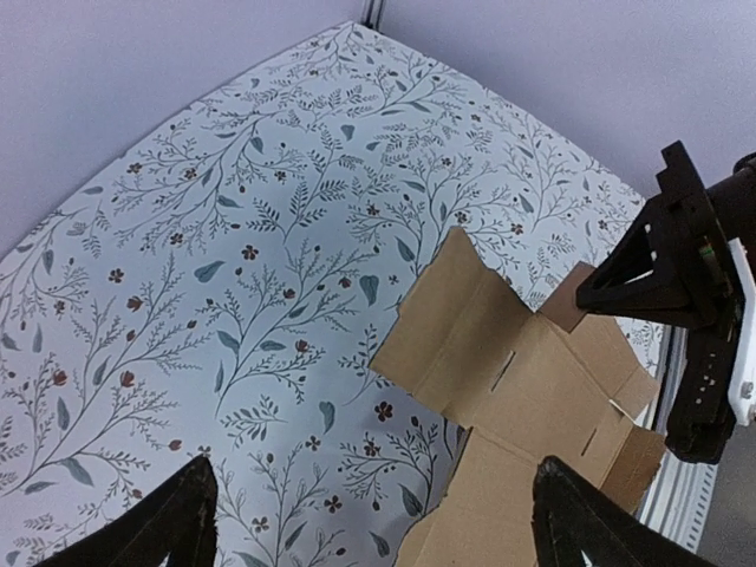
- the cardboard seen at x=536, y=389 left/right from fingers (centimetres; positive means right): 11.5
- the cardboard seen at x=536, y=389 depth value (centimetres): 26.5
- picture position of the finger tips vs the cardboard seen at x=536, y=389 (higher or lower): lower
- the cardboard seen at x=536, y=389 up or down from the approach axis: down
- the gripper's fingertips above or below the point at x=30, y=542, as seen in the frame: above
